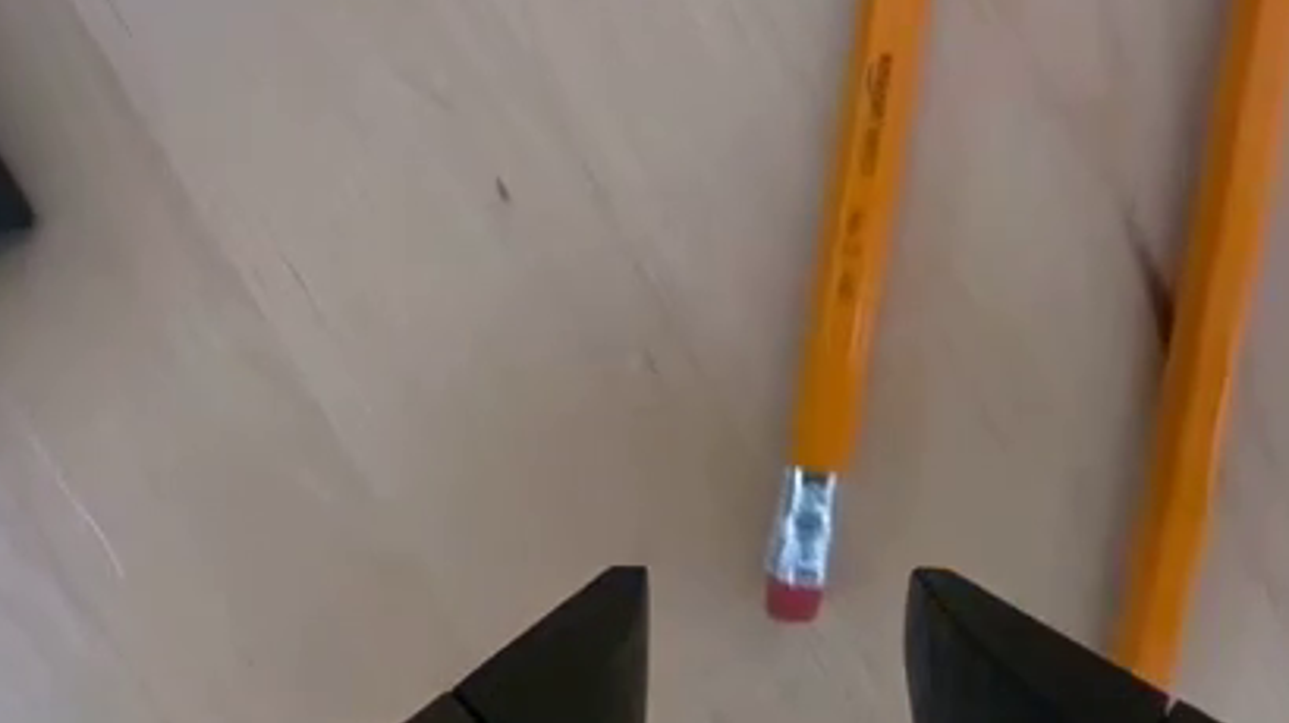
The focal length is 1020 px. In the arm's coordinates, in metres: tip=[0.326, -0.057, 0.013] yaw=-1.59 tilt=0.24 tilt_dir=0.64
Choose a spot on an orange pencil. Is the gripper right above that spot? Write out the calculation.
Orange pencil: at (856, 224)
Spot straight below the gripper: (790, 575)
Offset right in the image ≈ 0.007 m
Offset up in the image ≈ 0.042 m
Image right, in the arm's axes = (cos(yaw), sin(yaw)) = (cos(-1.59), sin(-1.59)) = (-0.019, -1.000)
Image up, in the arm's axes = (-sin(yaw), cos(yaw)) = (1.000, -0.019)
Move = offset right × image right + offset up × image up = 0.007 × (-0.019, -1.000) + 0.042 × (1.000, -0.019) = (0.042, -0.008) m
Target = tip + move = (0.326, -0.057) + (0.042, -0.008) = (0.368, -0.065) m
Distance to move = √(0.042² + (-0.008)²) = 0.043 m
Lined up (within 0.02 m)? 0.043 ≥ 0.02, so no
